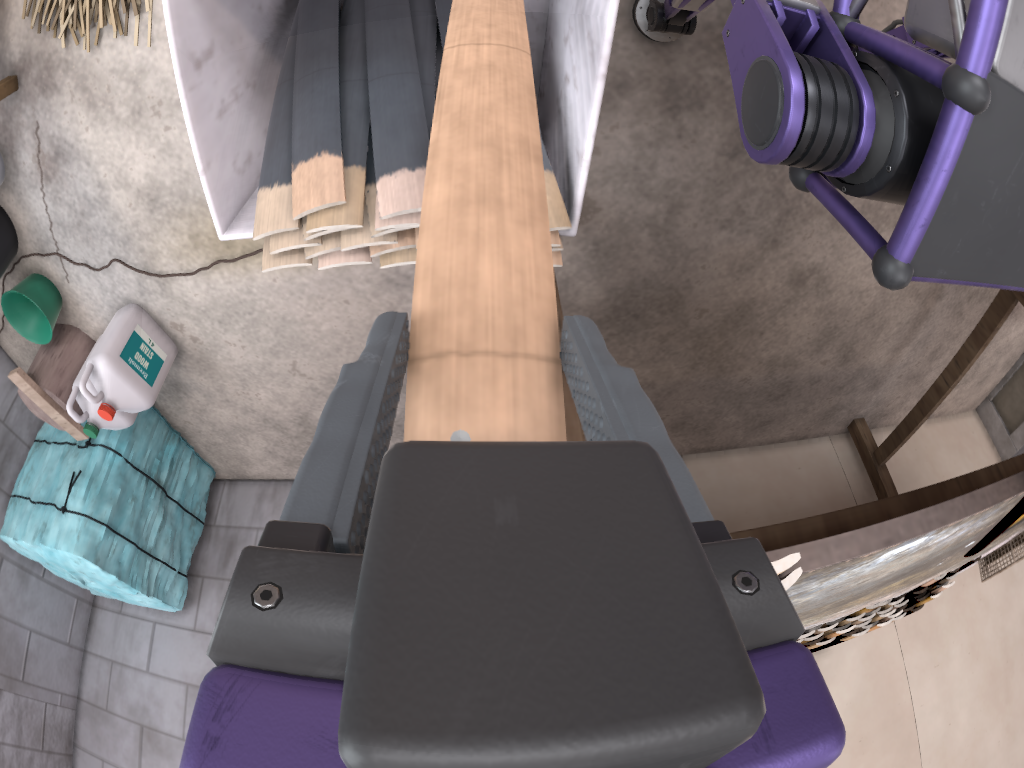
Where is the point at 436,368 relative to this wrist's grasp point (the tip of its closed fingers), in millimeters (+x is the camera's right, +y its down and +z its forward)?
(-16, 13, -10)

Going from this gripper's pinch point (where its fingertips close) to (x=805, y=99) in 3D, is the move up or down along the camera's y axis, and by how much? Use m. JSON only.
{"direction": "up", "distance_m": 0.164}

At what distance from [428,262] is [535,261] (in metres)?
0.04

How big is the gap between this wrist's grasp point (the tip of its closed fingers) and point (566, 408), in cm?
33.4

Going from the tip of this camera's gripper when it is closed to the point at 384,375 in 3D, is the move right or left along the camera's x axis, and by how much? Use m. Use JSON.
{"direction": "left", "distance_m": 0.024}

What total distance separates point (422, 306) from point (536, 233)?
0.185ft

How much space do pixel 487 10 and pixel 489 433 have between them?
11.66 inches

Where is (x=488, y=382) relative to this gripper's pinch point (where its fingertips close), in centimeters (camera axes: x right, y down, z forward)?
(0.2, 1.7, -1.2)

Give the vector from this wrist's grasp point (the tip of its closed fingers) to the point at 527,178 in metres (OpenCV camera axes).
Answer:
(0.016, -0.073, 0.028)

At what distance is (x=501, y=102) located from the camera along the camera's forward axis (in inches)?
8.41

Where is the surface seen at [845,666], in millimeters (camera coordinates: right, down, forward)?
(1046, 886, 1038)

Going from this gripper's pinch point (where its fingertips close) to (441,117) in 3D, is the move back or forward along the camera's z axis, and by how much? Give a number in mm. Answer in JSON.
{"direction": "forward", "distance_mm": 42}

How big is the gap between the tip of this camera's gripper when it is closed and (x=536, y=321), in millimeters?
19

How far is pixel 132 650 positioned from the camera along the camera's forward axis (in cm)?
112.0

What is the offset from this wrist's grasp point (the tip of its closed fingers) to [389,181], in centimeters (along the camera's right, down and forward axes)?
(-10.0, -16.3, 22.0)

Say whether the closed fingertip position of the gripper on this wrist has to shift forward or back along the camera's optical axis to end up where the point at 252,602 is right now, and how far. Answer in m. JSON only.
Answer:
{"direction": "back", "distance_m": 0.116}

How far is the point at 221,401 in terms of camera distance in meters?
1.21

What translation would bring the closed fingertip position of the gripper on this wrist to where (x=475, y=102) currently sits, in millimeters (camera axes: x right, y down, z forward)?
(-9, -126, 44)

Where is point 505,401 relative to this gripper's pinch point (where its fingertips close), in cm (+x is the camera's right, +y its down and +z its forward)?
(0.7, 2.3, -1.3)

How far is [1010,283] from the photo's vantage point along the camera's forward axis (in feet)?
0.83
